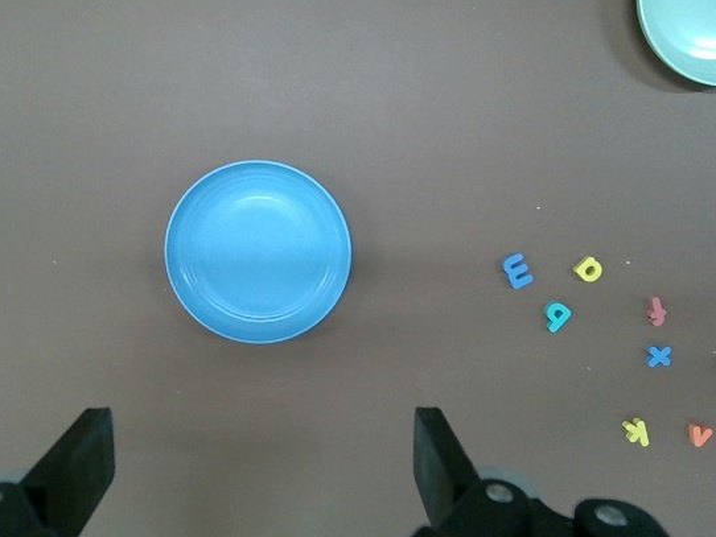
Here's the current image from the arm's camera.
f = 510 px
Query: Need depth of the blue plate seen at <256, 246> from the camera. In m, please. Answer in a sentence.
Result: Along the camera's viewing axis, the blue plate seen at <256, 246> is 0.563 m out.
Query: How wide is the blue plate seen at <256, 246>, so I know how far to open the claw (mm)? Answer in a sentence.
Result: The real width of the blue plate seen at <256, 246> is roughly 198 mm.
